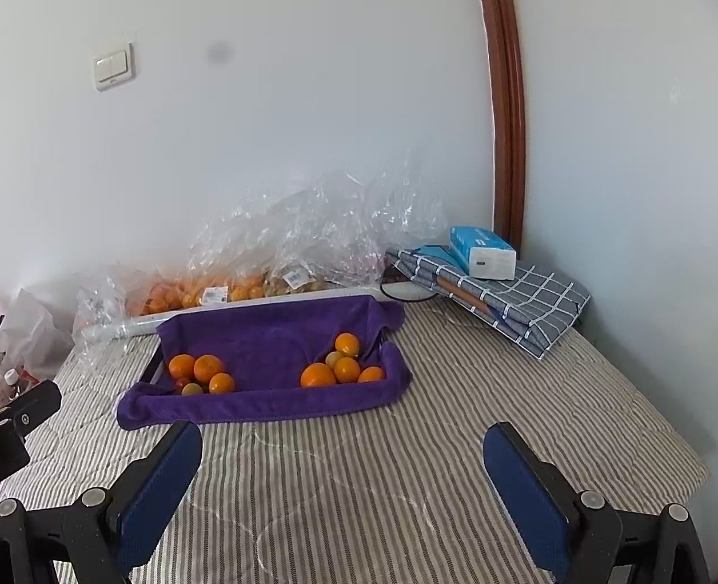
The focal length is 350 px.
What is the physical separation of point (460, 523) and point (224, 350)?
39.4cm

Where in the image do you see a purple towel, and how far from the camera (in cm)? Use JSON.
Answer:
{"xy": [273, 336], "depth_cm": 51.6}

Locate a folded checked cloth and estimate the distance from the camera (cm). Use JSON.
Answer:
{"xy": [507, 302], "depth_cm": 47.1}

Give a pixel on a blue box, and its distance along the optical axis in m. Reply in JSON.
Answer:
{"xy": [482, 253], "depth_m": 0.571}

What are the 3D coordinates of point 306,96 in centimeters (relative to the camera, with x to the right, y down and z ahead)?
(-9.5, -38.0, 60.1)

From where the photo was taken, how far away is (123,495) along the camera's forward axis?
6.0 cm

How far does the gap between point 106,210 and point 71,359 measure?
1.032 feet

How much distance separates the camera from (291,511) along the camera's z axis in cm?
27.0

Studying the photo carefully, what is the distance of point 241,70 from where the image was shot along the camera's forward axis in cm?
54.9

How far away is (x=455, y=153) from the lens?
709 mm

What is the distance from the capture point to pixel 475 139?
0.70 metres

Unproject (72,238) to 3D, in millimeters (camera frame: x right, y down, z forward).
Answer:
(-629, -135, 583)

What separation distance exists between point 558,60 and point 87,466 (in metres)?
0.99

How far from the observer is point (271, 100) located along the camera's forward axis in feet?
1.93

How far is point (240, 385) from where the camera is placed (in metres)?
0.42

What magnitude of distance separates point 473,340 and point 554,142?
0.44 metres

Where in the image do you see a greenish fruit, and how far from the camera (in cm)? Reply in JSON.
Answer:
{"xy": [333, 359], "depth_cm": 43.6}

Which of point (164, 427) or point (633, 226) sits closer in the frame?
point (164, 427)

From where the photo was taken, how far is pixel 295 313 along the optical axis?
1.785 ft

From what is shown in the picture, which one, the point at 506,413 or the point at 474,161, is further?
the point at 474,161

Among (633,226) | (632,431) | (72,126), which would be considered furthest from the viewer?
(72,126)
